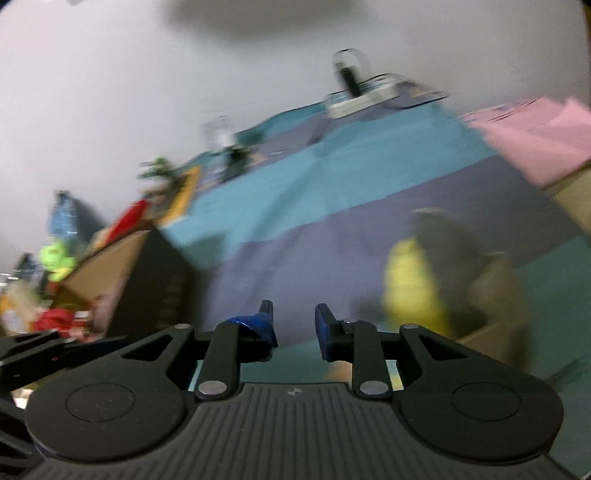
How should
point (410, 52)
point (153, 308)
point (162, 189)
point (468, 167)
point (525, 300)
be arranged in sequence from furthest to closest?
point (162, 189), point (410, 52), point (468, 167), point (153, 308), point (525, 300)

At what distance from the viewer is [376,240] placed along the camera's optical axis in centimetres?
27.8

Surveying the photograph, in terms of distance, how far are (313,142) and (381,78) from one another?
255 millimetres

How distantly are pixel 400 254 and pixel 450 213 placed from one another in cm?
8.7

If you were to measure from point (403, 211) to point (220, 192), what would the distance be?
1.233 feet

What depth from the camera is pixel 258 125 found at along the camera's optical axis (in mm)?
646

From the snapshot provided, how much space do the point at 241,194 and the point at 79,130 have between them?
60.5cm

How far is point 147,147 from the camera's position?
652 mm

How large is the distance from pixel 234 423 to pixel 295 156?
470 mm

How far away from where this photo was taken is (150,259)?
0.937 feet

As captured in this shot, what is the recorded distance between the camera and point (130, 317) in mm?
227

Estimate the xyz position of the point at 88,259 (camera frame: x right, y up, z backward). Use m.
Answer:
(-0.358, -0.031, -0.375)

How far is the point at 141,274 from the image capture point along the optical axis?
26.4 centimetres

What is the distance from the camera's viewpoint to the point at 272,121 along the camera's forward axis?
637 mm

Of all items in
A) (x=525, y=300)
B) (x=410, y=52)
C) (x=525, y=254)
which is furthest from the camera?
(x=410, y=52)

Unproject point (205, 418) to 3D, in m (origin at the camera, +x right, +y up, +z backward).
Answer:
(-0.020, -0.038, -0.048)

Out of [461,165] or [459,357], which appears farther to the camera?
[461,165]

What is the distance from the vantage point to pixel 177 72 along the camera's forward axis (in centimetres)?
52.9

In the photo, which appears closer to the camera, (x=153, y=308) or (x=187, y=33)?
(x=153, y=308)

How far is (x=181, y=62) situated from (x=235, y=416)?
706 mm

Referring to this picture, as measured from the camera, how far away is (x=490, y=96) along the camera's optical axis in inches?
22.05

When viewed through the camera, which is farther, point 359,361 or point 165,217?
point 165,217

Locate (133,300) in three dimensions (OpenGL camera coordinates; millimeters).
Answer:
(-165, -59, -239)
